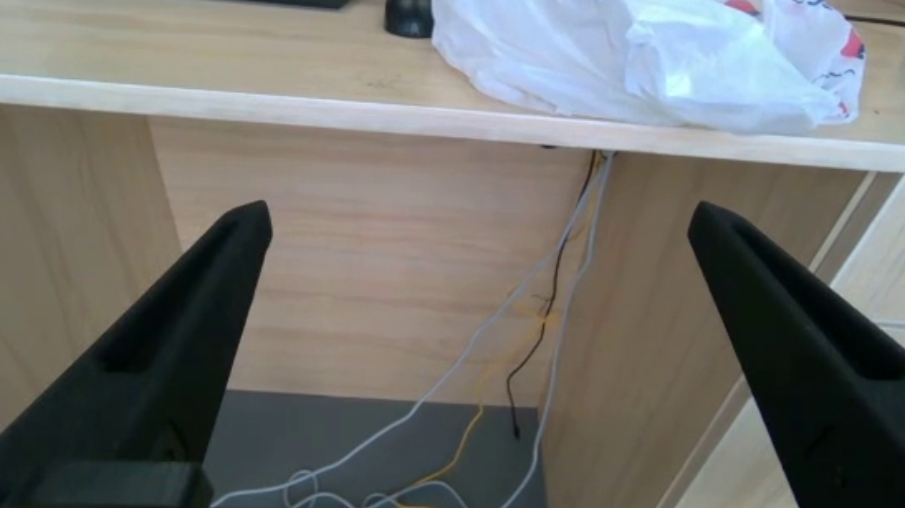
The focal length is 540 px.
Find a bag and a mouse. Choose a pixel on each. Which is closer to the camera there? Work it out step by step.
Bag: pixel (649, 28), depth ≈ 23.4 cm
Mouse: pixel (409, 17), depth ≈ 44.3 cm
Compare the depths: 23.4 < 44.3
Closer: bag
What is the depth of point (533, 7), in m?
0.32
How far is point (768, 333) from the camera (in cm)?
10.1
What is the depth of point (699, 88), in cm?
25.9
